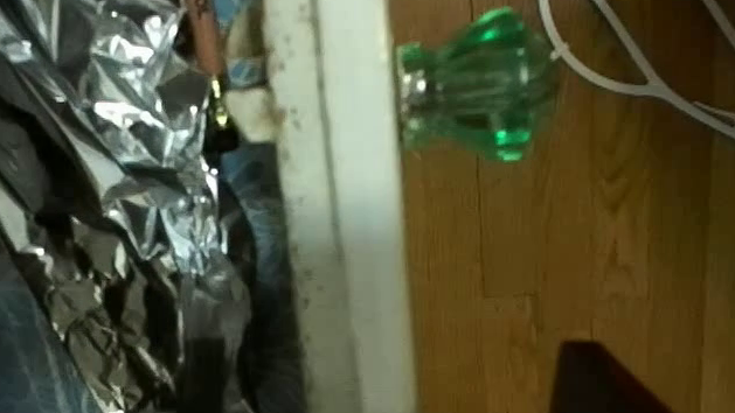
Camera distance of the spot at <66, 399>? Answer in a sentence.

It's 25.7 cm away.

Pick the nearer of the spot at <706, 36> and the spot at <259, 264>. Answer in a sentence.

The closer one is the spot at <259, 264>.

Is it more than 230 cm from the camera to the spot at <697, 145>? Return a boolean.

false

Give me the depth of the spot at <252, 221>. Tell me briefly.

22.5 cm or so.

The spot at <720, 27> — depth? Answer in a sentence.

I'd say 91.5 cm.

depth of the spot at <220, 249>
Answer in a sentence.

It's roughly 22.7 cm from the lens.

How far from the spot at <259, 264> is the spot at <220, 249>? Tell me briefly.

roughly 1.2 cm

